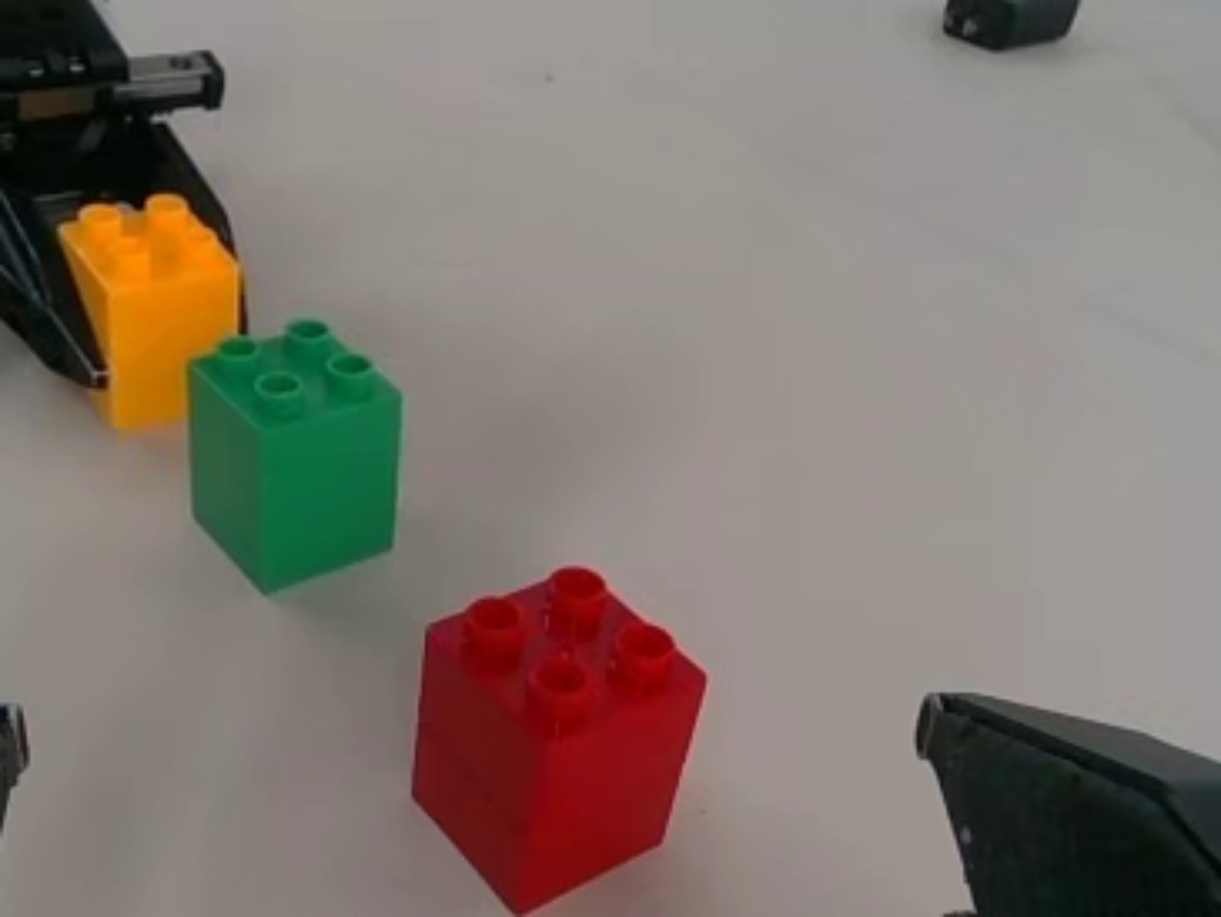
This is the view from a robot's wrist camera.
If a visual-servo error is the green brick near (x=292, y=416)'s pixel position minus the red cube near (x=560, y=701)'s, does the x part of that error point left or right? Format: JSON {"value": "left"}
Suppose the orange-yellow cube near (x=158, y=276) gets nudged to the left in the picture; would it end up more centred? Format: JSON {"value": "no"}
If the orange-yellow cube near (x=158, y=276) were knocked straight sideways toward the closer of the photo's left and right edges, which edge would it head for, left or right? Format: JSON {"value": "left"}
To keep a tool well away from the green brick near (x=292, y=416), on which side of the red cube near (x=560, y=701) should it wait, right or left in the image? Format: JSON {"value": "right"}
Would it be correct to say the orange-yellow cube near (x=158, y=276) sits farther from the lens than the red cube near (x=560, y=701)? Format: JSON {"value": "yes"}
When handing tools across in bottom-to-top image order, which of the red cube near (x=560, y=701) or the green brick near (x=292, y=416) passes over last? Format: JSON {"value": "the green brick"}
